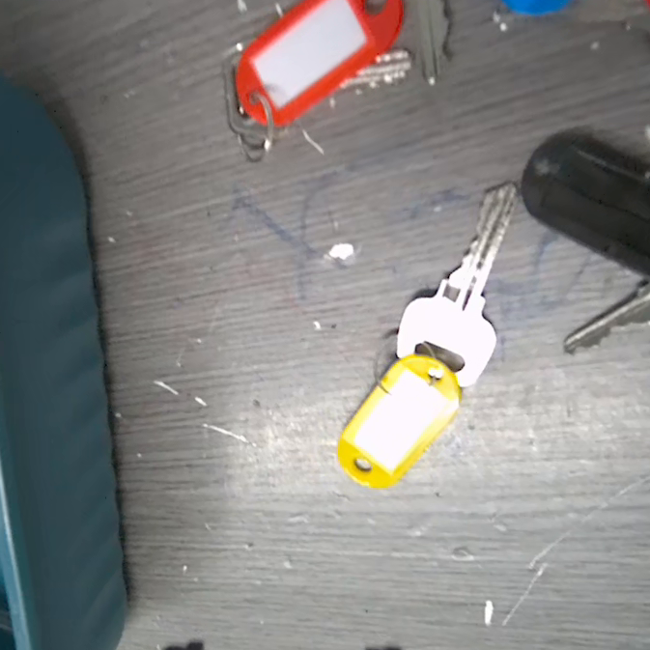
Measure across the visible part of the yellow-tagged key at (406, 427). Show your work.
Real size ≈ 2.3 cm
Edges: (368, 397), (429, 446)
Size in the image = √((429 − 368)² + (446 − 397)²) = 78 px
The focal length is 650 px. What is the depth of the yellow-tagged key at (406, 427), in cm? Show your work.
Distance from the camera = focal length × real size / size in the image = 650 × 2.3 / 78 = 19.2 cm
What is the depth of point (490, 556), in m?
0.20
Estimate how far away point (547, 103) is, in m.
0.16
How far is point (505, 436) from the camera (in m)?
0.19
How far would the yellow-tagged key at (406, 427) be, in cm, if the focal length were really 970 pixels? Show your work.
Distance from the camera = focal length × real size / size in the image = 970 × 2.3 / 78 = 28.6 cm
